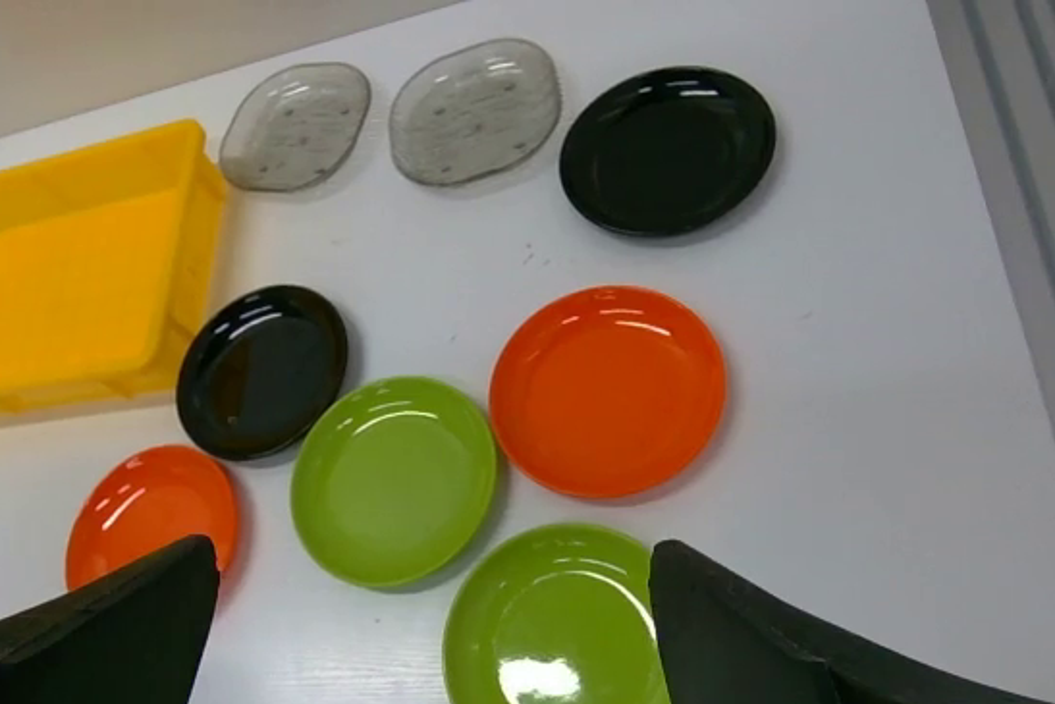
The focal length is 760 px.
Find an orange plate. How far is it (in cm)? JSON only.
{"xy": [606, 390], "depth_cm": 49.9}
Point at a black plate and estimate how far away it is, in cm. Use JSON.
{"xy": [670, 145], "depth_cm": 55.1}
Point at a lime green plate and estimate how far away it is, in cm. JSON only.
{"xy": [554, 676], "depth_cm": 44.6}
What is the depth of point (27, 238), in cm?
76.1
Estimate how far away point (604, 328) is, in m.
0.515
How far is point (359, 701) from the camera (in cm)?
48.1
